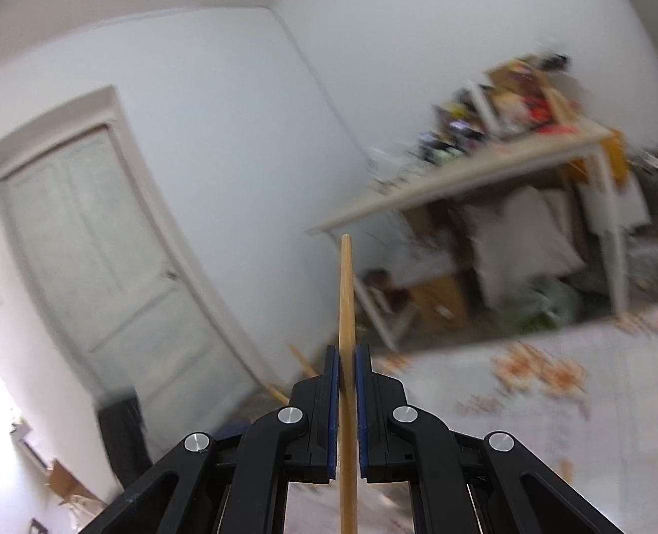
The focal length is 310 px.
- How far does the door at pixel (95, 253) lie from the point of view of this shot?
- Roughly 1.32 m
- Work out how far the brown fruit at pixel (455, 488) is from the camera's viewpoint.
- No brown fruit visible
